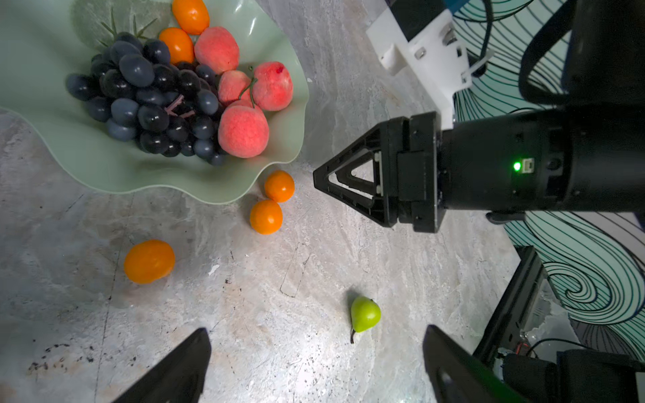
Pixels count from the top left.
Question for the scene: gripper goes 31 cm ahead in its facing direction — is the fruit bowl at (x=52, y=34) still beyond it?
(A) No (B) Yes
(A) No
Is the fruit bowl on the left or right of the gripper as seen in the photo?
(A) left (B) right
(A) left
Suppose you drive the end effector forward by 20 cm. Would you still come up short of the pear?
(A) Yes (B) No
(B) No
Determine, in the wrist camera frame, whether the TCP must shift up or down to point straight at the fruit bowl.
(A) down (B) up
(B) up
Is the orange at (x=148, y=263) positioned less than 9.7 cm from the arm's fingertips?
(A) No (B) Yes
(A) No
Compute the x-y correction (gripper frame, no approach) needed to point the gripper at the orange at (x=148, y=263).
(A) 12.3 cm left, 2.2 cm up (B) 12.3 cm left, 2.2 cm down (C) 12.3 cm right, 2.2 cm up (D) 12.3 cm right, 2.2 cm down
(B) 12.3 cm left, 2.2 cm down
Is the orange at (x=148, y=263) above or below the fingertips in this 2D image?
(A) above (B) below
(A) above
